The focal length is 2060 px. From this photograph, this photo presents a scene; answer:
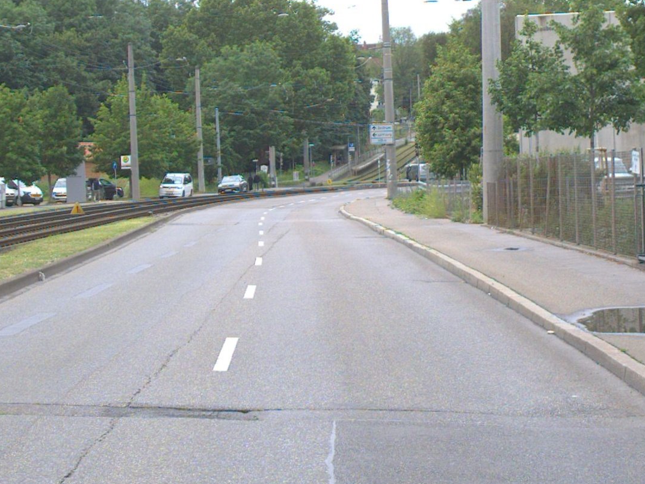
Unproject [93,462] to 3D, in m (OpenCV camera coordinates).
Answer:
(-1.23, 1.18, 11.08)

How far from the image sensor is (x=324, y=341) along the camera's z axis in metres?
18.8

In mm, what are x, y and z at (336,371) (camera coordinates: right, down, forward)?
(102, 997, 16008)

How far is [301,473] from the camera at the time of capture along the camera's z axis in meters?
10.7

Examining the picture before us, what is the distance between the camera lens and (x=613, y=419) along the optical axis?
1358cm

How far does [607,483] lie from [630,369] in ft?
17.4

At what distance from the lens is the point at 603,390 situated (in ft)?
49.4

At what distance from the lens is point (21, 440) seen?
468 inches

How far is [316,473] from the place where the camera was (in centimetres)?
1071

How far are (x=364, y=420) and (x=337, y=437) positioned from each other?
3.35 feet

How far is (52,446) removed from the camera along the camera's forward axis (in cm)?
1165

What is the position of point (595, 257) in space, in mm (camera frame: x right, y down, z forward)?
(4304, 243, 32582)

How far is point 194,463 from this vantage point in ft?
36.3

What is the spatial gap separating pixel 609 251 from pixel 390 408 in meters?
20.4

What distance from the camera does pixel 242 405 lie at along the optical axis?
13.8m
